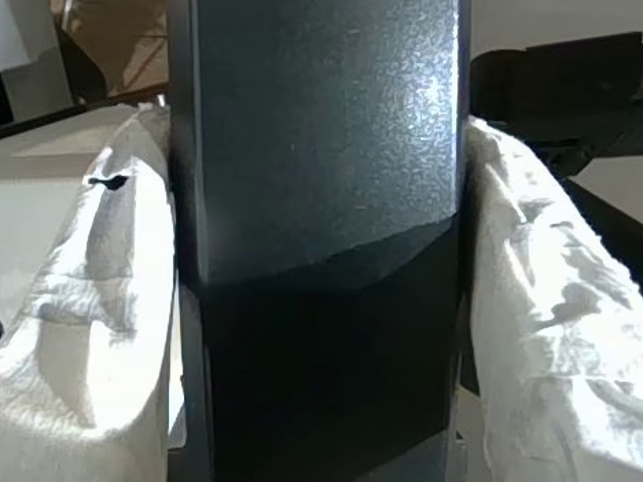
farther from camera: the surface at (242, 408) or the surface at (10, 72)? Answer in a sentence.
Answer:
Of the two, the surface at (242, 408) and the surface at (10, 72), the farther is the surface at (10, 72).
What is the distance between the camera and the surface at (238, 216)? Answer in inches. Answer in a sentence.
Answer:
The distance from the camera to the surface at (238, 216) is 4.6 inches.
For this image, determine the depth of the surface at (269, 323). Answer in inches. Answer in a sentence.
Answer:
From the lens, the surface at (269, 323) is about 4.8 inches away.
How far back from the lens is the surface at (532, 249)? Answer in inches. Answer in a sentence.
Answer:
The distance between the lens and the surface at (532, 249) is 4.4 inches.
